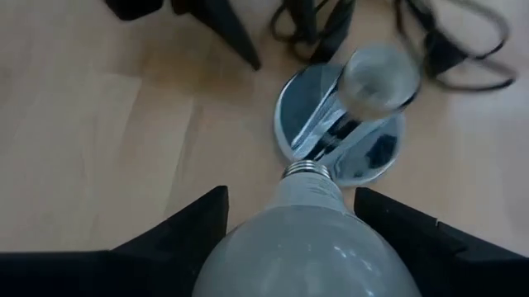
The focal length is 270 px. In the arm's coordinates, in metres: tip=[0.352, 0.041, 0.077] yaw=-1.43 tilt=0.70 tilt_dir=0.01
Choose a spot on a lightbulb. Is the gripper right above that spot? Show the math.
Lightbulb: pixel (307, 240)
Spot straight below the gripper: (268, 214)
Offset right in the image ≈ -0.005 m (measured parallel to the ground, though from here the point appears right of the landing spot)
Offset up in the image ≈ -0.017 m
Image right, in the arm's axes = (cos(yaw), sin(yaw)) = (cos(-1.43), sin(-1.43)) = (0.140, -0.990)
Image up, in the arm's axes = (-sin(yaw), cos(yaw)) = (0.990, 0.140)
Move = offset right × image right + offset up × image up = -0.005 × (0.140, -0.990) + (-0.017) × (0.990, 0.140) = (-0.018, 0.003) m
Target = tip + move = (0.352, 0.041) + (-0.018, 0.003) = (0.334, 0.044) m
Distance to move = √((-0.018)² + 0.003²) = 0.018 m
Lined up (within 0.02 m)? 0.018 < 0.02, so yes
